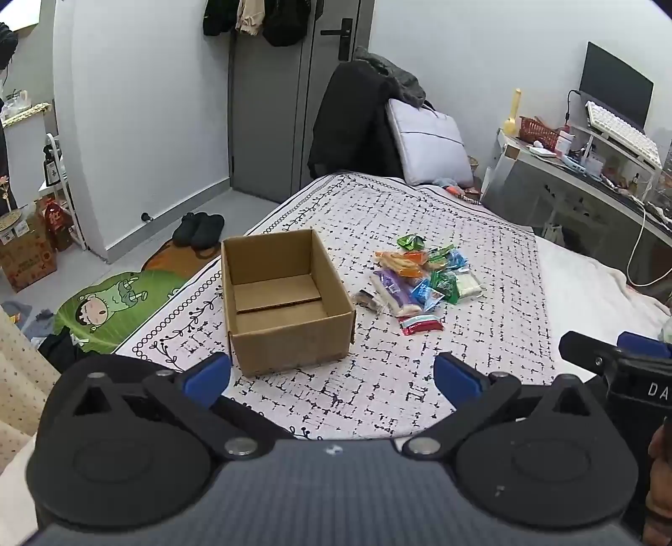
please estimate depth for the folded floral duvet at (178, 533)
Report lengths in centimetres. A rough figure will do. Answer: Folded floral duvet not visible
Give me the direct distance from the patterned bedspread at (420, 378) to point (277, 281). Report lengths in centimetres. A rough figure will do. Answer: 29
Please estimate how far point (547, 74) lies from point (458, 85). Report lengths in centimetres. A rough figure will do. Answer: 38
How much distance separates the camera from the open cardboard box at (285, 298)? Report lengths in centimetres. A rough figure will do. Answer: 50
